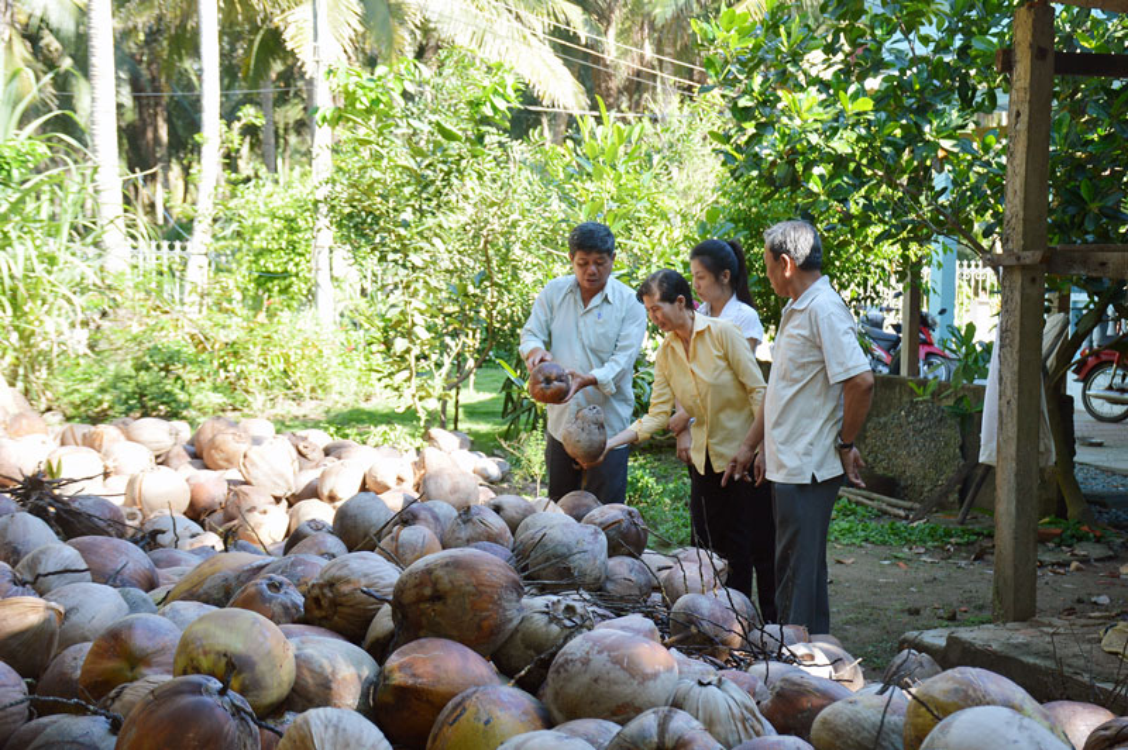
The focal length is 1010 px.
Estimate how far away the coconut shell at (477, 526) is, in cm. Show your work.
Endpoints: (441, 539), (513, 540)
Actual span ≈ 21.0 cm
Span in the image = √((513 - 441)² + (540 - 539)²) = 72 px
Depth = focal length × actual span / span in the image = 1010 × 21.0 / 72 = 294.6 cm
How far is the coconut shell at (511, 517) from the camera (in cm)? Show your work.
Endpoints: (490, 499), (516, 530)
Actual span ≈ 13.5 cm
Span in the image = √((516 - 490)² + (530 - 499)²) = 40 px
Depth = focal length × actual span / span in the image = 1010 × 13.5 / 40 = 340.9 cm
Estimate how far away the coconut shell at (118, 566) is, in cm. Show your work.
Endpoints: (67, 543), (152, 562)
Actual span ≈ 26.1 cm
Span in the image = √((152 - 67)² + (562 - 543)²) = 87 px
Depth = focal length × actual span / span in the image = 1010 × 26.1 / 87 = 303.0 cm
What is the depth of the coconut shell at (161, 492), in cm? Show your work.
Endpoints: (124, 492), (190, 492)
Actual span ≈ 32.4 cm
Span in the image = 190 - 124 = 66 px
Depth = focal length × actual span / span in the image = 1010 × 32.4 / 66 = 495.8 cm
